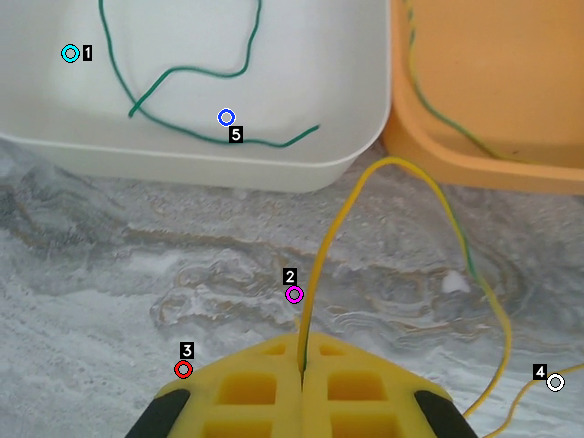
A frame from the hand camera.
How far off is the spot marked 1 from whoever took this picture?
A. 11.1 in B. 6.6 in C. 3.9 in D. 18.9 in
A
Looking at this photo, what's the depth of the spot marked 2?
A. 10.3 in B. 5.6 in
A
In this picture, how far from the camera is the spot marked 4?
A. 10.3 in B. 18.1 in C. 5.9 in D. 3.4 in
A
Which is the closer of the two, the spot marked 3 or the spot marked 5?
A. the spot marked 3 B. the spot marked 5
A
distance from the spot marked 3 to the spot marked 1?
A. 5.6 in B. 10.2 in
B
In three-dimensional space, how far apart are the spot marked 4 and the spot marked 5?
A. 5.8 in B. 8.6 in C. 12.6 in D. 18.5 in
C
